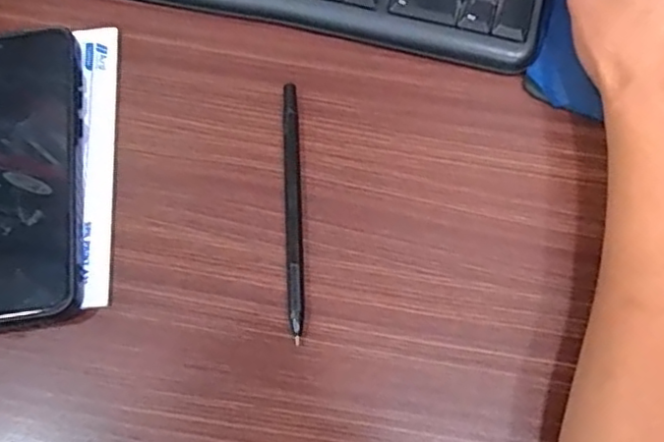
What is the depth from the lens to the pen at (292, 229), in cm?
32.4
